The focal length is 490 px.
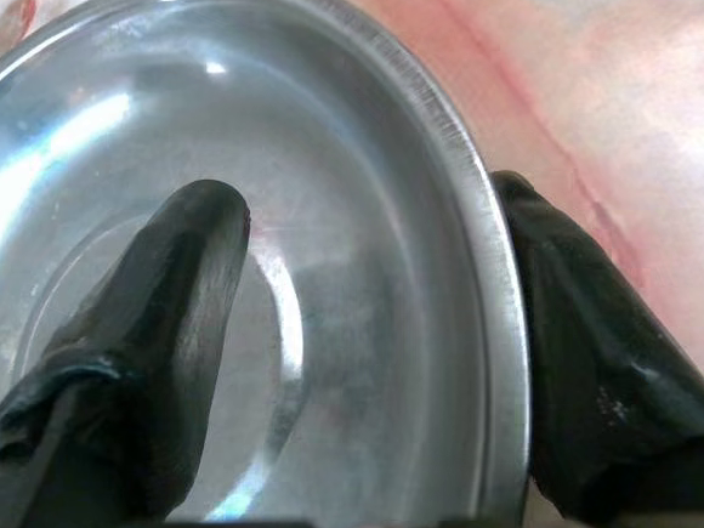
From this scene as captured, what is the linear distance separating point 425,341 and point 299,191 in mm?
53

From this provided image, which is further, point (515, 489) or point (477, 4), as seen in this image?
point (477, 4)

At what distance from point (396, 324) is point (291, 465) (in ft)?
0.13

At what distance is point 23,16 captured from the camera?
20.2 cm

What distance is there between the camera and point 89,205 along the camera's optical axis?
15.1cm

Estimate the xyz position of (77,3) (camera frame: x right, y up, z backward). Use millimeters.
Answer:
(-107, 102, -188)

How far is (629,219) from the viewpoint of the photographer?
0.326 feet

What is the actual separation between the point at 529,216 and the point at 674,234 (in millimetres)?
36

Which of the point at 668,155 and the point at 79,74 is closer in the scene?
the point at 668,155

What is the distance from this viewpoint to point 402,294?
0.337 feet

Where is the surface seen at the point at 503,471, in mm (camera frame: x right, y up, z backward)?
(20, -27, -65)

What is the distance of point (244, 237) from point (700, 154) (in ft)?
0.31

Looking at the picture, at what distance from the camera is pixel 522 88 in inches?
4.52

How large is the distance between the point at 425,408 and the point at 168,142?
106mm

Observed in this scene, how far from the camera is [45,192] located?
0.16m

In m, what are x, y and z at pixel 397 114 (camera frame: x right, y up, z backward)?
(0.008, 0.028, -0.091)

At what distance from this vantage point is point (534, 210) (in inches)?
3.26

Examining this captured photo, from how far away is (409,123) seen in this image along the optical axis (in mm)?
87

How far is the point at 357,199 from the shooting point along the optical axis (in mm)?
114

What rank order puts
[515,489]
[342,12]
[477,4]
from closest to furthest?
[515,489] < [342,12] < [477,4]

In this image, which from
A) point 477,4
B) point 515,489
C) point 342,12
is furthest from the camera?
point 477,4
